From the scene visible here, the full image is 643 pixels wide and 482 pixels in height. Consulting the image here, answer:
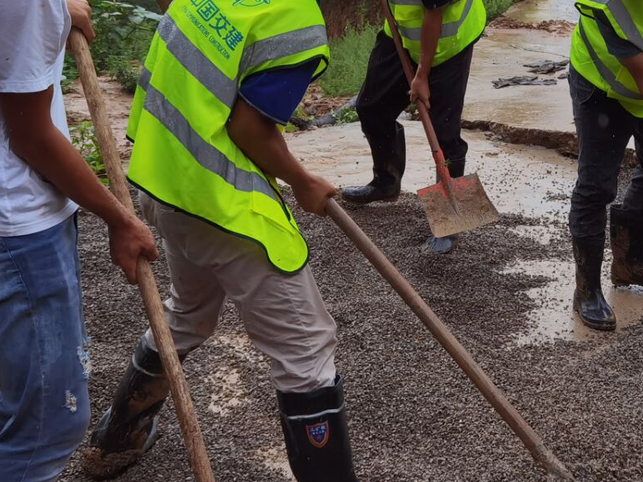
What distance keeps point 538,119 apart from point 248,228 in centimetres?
440

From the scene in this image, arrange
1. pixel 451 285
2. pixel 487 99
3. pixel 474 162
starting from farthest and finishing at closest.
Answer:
pixel 487 99, pixel 474 162, pixel 451 285

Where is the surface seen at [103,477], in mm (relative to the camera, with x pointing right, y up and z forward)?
(-559, -619, 2978)

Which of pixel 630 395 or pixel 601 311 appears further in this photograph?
pixel 601 311

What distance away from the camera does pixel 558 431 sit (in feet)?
9.75

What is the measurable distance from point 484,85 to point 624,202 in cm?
368

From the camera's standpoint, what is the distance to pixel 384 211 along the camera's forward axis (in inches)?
198

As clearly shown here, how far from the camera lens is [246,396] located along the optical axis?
3.39 meters

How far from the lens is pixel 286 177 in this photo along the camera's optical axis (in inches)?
91.7

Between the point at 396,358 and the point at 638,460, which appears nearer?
the point at 638,460

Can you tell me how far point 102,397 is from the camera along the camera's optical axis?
3.38 meters

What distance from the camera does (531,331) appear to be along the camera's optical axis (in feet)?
12.5

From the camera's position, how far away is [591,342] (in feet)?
12.1

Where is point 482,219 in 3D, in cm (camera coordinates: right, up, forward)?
(68, 9, 437)

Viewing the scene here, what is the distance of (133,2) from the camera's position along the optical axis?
18.0 meters

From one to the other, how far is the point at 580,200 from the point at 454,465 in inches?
51.5

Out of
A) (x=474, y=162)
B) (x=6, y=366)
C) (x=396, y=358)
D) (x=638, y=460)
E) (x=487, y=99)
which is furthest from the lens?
(x=487, y=99)

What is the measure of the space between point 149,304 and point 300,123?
198 inches

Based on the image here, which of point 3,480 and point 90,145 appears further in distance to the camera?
point 90,145

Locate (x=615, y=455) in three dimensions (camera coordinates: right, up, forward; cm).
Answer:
(77, -56, 271)

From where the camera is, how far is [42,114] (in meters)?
1.94

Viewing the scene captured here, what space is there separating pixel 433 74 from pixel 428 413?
1864 millimetres

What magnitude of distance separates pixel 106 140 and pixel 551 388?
163cm
